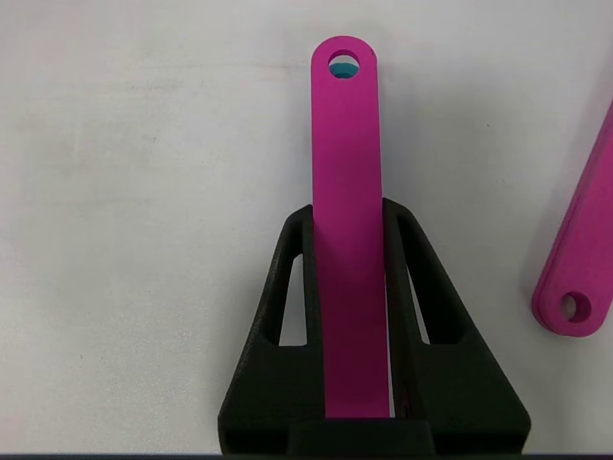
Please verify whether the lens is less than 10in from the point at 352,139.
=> Yes
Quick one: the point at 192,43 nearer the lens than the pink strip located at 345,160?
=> No
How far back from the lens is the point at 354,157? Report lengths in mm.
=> Roughly 121mm.
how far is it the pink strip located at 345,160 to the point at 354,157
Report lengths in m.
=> Around 0.003m, point to point.
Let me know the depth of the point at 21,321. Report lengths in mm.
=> Around 141mm.
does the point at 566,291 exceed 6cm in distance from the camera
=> Yes
